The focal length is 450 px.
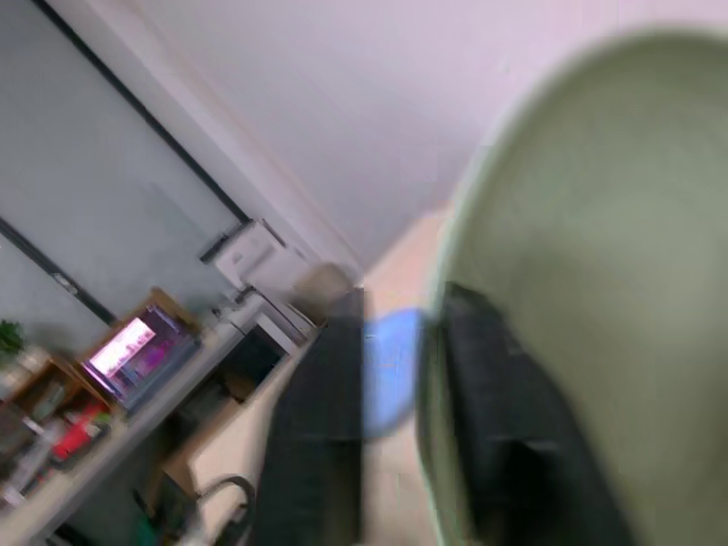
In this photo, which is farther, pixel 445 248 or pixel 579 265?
pixel 579 265

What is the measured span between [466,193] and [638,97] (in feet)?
0.236

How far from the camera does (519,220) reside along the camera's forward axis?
0.113 meters

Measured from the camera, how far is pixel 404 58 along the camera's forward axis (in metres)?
0.828

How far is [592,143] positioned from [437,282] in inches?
2.80

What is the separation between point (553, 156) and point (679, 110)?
45mm

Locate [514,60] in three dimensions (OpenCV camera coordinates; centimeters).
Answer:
(24.9, -33.6, 70.6)

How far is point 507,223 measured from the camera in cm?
11.0

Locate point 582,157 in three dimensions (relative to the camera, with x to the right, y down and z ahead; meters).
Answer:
(0.062, -0.032, 0.123)

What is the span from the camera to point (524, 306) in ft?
0.367

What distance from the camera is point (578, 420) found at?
66mm

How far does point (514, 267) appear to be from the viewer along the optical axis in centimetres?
11.2

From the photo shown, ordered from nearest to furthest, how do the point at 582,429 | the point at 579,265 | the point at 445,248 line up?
1. the point at 582,429
2. the point at 445,248
3. the point at 579,265

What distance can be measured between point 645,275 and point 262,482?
0.124m

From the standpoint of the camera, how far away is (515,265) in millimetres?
112

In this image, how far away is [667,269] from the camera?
132 millimetres

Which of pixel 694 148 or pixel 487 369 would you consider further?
pixel 694 148

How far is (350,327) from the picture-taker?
0.076m

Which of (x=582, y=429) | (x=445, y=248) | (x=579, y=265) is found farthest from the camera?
(x=579, y=265)

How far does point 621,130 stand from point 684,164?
2.5cm

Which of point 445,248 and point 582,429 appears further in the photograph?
point 445,248

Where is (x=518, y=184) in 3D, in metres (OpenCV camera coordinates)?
(0.040, -0.022, 0.111)

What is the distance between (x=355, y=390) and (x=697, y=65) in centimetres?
13.2
